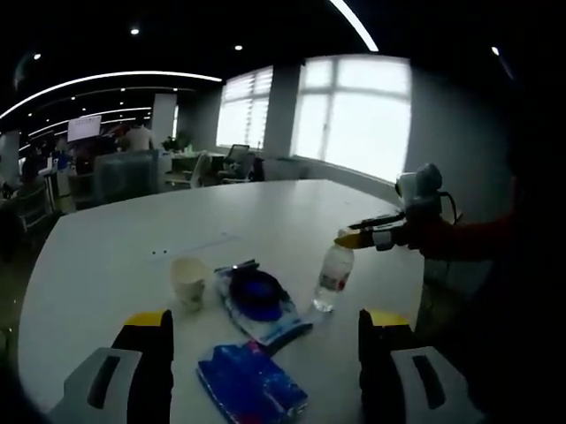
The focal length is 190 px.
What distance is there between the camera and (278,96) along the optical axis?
2.712 metres

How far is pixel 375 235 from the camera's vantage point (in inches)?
9.46

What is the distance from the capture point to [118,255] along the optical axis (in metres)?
0.391

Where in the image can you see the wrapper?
(262,305)

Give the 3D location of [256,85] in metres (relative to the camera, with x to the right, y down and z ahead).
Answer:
(-0.345, -2.786, 3.034)

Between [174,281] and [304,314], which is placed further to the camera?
[304,314]

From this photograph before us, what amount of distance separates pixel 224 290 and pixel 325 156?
8.253 ft

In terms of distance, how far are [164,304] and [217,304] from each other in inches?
4.30

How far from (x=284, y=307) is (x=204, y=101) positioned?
563.0 centimetres

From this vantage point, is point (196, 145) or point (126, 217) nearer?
point (126, 217)

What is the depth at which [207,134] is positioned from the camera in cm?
434.7

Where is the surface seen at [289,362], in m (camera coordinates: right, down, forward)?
(0.025, 0.221, 0.236)

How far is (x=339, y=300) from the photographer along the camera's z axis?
0.370 meters

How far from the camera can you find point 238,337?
0.887 feet

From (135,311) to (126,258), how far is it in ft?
0.653

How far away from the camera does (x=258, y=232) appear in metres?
0.609

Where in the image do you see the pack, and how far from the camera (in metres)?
(252,382), 0.171 metres

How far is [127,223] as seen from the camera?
54.9 centimetres

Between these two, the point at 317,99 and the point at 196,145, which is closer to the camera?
the point at 317,99
